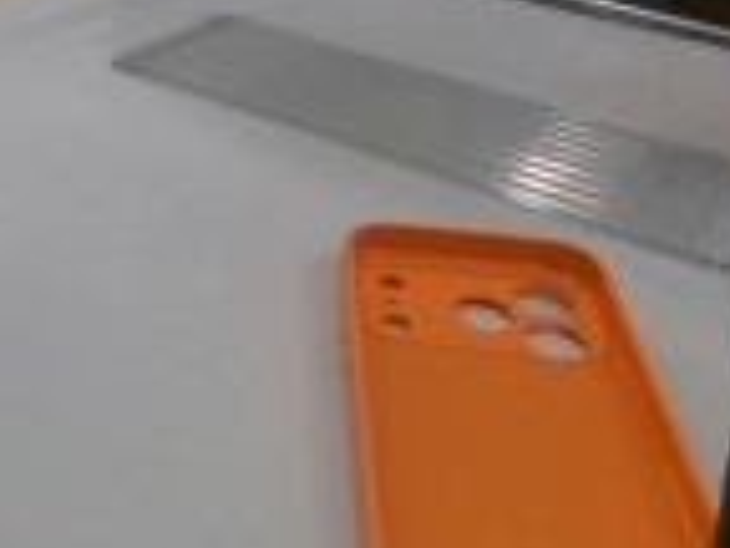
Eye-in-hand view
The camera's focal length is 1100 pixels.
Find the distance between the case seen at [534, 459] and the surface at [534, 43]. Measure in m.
Approx. 0.153 metres.
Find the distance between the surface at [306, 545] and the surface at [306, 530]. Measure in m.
Approx. 0.005 metres.
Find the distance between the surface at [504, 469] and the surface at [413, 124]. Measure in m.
Approx. 0.169 metres.
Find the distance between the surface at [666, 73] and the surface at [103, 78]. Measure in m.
Approx. 0.205 metres.
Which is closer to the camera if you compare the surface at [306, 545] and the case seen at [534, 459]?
The surface at [306, 545].
